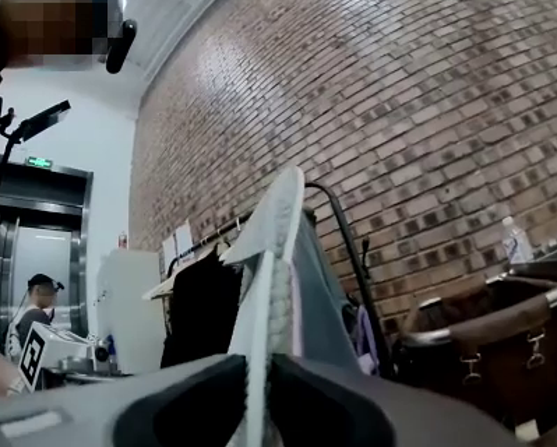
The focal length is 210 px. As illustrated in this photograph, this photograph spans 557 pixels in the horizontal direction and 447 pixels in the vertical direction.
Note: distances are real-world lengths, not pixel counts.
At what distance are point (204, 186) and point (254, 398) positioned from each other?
1.48 m

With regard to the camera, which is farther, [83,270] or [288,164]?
[83,270]

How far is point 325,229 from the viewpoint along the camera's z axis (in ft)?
2.84

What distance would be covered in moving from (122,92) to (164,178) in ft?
9.27

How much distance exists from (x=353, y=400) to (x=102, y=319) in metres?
2.11

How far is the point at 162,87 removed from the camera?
261.9 cm

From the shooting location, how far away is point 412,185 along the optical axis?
27.65 inches

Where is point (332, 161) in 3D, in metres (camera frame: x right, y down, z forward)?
(0.236, -0.271, 0.904)

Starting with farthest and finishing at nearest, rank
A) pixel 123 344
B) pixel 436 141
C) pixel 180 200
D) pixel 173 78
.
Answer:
pixel 173 78 → pixel 180 200 → pixel 123 344 → pixel 436 141

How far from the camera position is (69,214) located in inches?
72.16

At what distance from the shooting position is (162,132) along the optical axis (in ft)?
7.14

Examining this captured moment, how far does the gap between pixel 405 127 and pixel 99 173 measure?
3.29 m

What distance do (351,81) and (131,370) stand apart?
222.6 cm

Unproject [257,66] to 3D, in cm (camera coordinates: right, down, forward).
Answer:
(-12.9, -112.5, 134.8)

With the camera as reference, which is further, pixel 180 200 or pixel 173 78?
pixel 173 78

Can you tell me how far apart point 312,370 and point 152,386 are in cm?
6.7

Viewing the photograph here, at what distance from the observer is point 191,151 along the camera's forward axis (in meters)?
1.64

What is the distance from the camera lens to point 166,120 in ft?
7.12

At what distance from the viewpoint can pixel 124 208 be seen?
241.9cm

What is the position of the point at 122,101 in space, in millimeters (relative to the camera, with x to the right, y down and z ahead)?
(-2689, -2269, 2964)

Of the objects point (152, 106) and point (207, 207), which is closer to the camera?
point (207, 207)

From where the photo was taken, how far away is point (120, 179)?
2.52 m

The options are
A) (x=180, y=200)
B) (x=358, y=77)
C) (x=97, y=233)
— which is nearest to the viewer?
(x=358, y=77)
